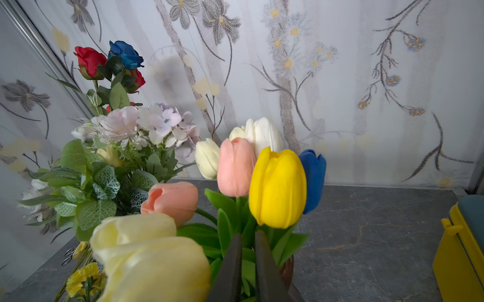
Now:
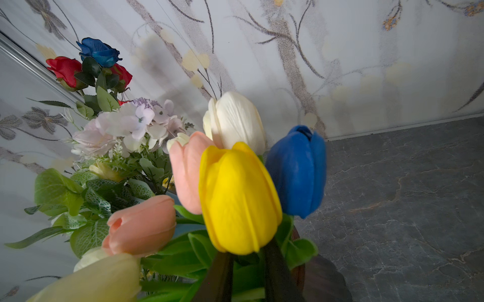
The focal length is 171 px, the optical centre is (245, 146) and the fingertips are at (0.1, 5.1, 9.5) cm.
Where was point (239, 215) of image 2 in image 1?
[285, 195]
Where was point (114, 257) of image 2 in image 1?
[161, 214]
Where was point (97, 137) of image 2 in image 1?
[120, 125]
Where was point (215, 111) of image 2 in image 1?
[254, 127]
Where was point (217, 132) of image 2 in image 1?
[252, 141]
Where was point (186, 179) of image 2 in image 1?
[232, 165]
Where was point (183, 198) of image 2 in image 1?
[224, 181]
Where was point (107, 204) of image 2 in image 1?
[116, 186]
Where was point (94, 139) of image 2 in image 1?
[116, 126]
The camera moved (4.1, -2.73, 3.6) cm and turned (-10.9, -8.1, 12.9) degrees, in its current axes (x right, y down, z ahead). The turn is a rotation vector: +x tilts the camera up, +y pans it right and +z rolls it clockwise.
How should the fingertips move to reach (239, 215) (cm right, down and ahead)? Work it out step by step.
In image 1: (285, 195)
Lens distortion: small
Without the rotation = (285, 195) rotated by (10.9, 8.1, -12.9) degrees = (316, 150)
Parallax in x = 316 - 239 = 77 px
Pixels from centre = 316 - 245 = 71 px
Depth = (focal length * move right - pixels from centre * move ahead) / parallax = (171 * 4.1 - 71 * 3.6) / 77 = (701.1 - 255.6) / 77 = 445.5 / 77 = 5.8 cm
Right of the camera = (x - centre x) * depth / focal length = (239 - 245) * 5.8 / 171 = -0.2 cm
Down from the camera = (y - centre y) * depth / focal length = (215 - 146) * 5.8 / 171 = 2.3 cm
Offset = (right, down, depth) - fingertips = (-0.2, 2.3, 5.8) - (0.1, 5.1, 9.5) = (-0.3, -2.8, -3.7) cm
Would closing now pinch that exact spot? no
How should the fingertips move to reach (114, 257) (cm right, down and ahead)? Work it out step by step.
In image 1: (161, 214)
Lens distortion: small
Without the rotation = (161, 214) rotated by (10.9, 8.1, -12.9) degrees = (205, 189)
Parallax in x = 205 - 114 = 91 px
Pixels from centre = 205 - 245 = -40 px
Depth = (focal length * move right - pixels from centre * move ahead) / parallax = (171 * 4.1 - (-40) * 3.6) / 91 = (701.1 - (-144)) / 91 = 845.1 / 91 = 9.3 cm
Right of the camera ~ -7.1 cm
Down from the camera ~ 5.6 cm
Offset = (right, down, depth) - fingertips = (-7.1, 5.6, 9.3) - (0.1, 5.1, 9.5) = (-7.2, 0.5, -0.2) cm
Would closing now pinch that exact spot? no
